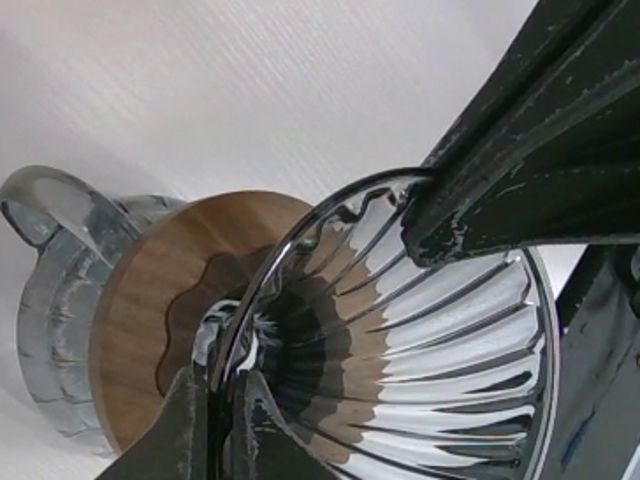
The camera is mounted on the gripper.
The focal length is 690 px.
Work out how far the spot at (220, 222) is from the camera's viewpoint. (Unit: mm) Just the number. 200
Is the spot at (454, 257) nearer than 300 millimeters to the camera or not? Yep.
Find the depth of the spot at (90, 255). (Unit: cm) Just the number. 24.4
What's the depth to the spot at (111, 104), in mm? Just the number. 290
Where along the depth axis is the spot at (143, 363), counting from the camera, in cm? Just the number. 18.5
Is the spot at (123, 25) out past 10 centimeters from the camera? Yep.
